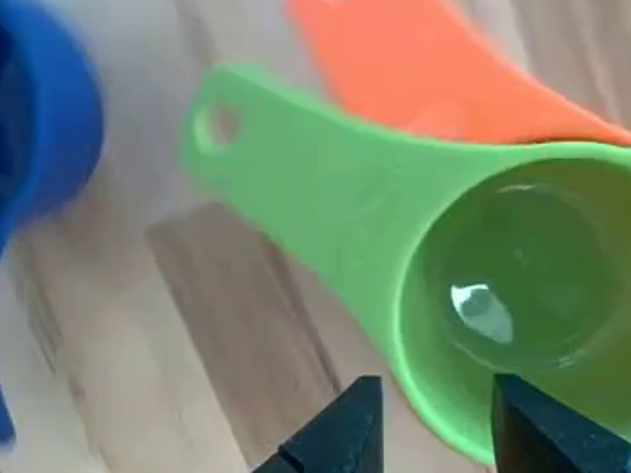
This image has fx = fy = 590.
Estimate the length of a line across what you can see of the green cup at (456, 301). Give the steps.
Real size ≈ 6.8 cm
Edge pixels: (434, 434), (484, 145)
Size in the image = sqrt((484 - 434)^2 + (434 - 145)^2) = 293 px
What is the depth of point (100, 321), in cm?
20.2
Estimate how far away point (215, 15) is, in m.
0.178
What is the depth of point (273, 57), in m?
0.180
